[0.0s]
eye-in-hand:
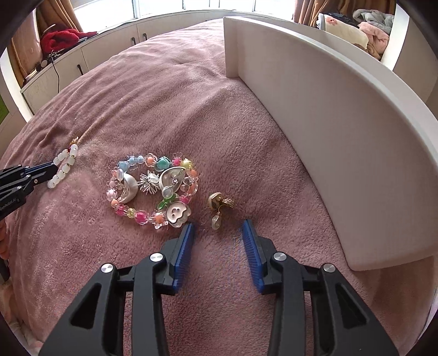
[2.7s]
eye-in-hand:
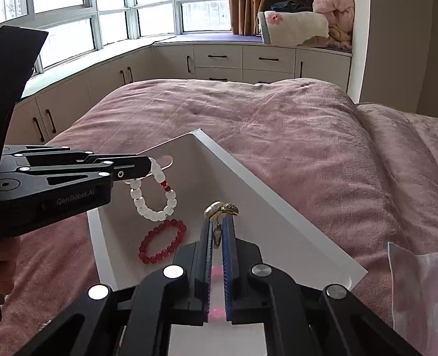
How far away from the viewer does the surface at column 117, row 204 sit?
The camera is 331 mm from the surface at column 117, row 204.
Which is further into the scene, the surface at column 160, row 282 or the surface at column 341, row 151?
I think the surface at column 341, row 151.
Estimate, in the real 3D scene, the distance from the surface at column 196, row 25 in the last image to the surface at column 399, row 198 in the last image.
Estimated: 2288 mm.
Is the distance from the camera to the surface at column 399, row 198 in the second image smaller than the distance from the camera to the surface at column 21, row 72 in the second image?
no
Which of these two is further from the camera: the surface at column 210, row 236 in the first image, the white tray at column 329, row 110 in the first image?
The surface at column 210, row 236 in the first image is deeper.
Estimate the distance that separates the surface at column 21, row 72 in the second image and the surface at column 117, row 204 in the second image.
Best guess: 274 mm.
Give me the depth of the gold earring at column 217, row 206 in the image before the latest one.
Close to 119 mm.
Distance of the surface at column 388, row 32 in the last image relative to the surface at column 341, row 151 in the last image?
I'd say 1025 mm.
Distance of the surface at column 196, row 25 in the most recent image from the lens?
Close to 1967 mm.
